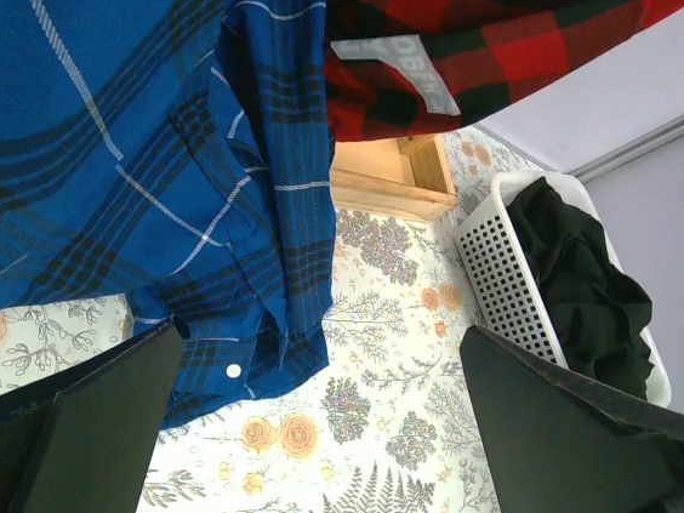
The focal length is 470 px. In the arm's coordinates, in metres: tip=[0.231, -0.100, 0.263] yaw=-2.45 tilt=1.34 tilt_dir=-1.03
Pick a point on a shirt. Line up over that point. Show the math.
Shirt: at (146, 159)
Spot straight below the gripper: (125, 419)
Gap right in the picture ≈ -0.041 m (measured parallel to the ground, though from here the point appears right of the landing spot)
Gap up in the picture ≈ 0.131 m
Picture right, in the arm's axes = (cos(yaw), sin(yaw)) = (cos(-2.45), sin(-2.45)) = (-0.770, -0.638)
Picture up, in the arm's axes = (-sin(yaw), cos(yaw)) = (0.638, -0.770)
Move = gap right × picture right + gap up × picture up = -0.041 × (-0.770, -0.638) + 0.131 × (0.638, -0.770) = (0.115, -0.075) m
New position = tip + move = (0.231, -0.100) + (0.115, -0.075) = (0.346, -0.175) m
Length of the move = √(0.115² + (-0.075)²) = 0.137 m
Already lined up (within 0.02 m)? 0.137 ≥ 0.02, so no
